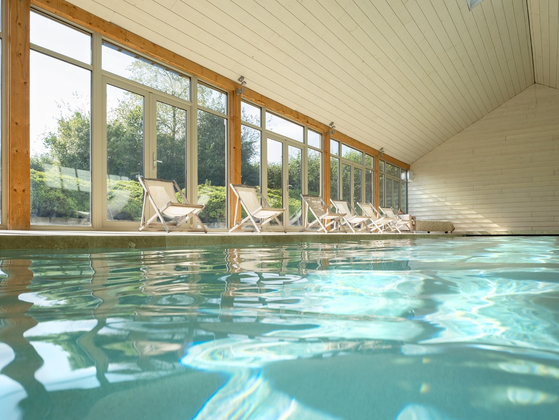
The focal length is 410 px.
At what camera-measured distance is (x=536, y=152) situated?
490 inches

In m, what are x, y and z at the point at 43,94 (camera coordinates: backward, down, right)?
(-4.63, -1.33, -2.71)

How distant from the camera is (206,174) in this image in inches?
259

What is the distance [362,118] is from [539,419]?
976 centimetres

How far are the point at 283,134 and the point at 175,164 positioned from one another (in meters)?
3.04

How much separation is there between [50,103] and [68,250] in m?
2.76

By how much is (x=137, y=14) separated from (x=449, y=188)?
457 inches

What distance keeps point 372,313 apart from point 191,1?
200 inches

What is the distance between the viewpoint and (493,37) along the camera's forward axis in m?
8.42

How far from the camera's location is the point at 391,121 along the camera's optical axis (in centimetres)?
1040

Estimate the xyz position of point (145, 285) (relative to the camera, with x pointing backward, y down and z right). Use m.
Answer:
(-1.21, 0.22, -0.40)

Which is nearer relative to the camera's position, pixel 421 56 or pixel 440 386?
pixel 440 386

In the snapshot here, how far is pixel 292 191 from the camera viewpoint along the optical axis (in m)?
8.76

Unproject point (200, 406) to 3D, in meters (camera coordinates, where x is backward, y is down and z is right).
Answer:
(-0.39, 0.19, -0.08)

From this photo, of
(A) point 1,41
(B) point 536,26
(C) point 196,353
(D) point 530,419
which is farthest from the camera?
(B) point 536,26

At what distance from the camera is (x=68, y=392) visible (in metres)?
0.41

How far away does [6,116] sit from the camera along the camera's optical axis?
415 cm

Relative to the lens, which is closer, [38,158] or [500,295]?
[500,295]

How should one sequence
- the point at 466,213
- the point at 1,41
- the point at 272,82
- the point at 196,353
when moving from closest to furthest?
the point at 196,353
the point at 1,41
the point at 272,82
the point at 466,213

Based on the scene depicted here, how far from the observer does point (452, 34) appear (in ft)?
24.7

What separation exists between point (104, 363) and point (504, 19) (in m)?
9.62

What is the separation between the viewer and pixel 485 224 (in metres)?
13.0

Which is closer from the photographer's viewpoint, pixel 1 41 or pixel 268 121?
pixel 1 41
